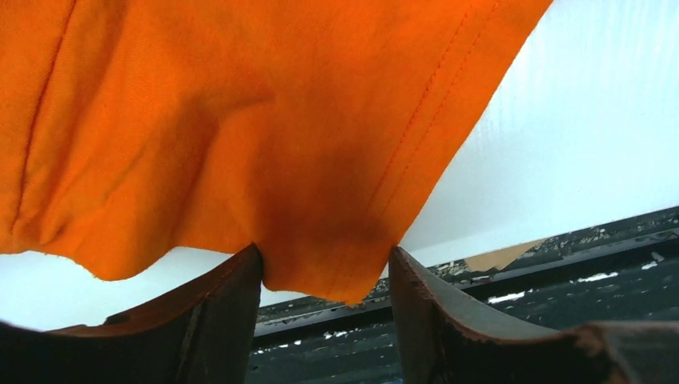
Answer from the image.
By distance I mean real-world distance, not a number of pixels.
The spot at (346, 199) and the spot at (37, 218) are 11.0 centimeters apart.
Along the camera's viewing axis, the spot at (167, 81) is 10.3 centimeters out.
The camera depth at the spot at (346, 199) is 13.3 centimeters.
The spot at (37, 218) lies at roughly 11.9 centimeters from the camera.
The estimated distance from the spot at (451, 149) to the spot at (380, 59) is 4.1 centimeters.
